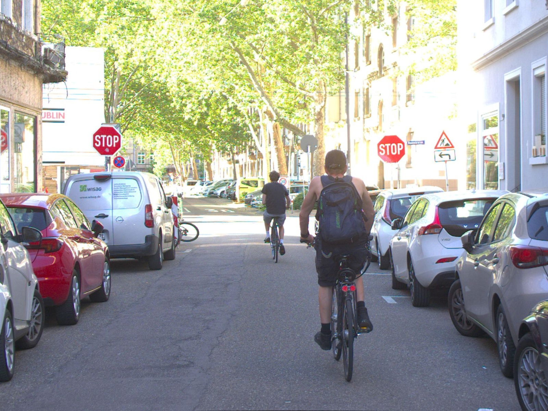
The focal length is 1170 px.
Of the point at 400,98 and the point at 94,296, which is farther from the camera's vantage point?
the point at 400,98

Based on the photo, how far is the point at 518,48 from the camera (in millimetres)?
26661

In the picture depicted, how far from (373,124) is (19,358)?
210ft

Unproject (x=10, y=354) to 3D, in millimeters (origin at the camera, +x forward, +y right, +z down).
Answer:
(8874, -1990, 1115)

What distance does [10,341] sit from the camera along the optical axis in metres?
8.87

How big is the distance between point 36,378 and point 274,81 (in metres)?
67.0

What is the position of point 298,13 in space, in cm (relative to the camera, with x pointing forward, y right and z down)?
(5246, 109, -855)

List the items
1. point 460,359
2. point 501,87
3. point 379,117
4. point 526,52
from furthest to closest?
point 379,117, point 501,87, point 526,52, point 460,359

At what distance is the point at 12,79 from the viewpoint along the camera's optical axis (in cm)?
2736

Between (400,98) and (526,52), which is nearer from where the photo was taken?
(526,52)

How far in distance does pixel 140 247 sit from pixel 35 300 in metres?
10.2

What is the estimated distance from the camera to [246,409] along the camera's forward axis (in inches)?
308

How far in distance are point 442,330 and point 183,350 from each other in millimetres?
3234

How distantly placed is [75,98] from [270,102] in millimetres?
14955

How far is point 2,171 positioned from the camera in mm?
26537

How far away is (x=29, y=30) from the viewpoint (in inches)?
1163

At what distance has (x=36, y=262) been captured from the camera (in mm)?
10549

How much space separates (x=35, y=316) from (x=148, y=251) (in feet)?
33.7

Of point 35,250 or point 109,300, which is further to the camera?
point 109,300

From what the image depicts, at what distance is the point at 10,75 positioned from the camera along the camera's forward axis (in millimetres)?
27313

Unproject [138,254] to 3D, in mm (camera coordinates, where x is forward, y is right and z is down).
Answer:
(21819, -2522, 912)

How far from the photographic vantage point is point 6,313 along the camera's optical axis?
347 inches

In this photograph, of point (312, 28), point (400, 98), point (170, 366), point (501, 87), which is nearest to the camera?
point (170, 366)
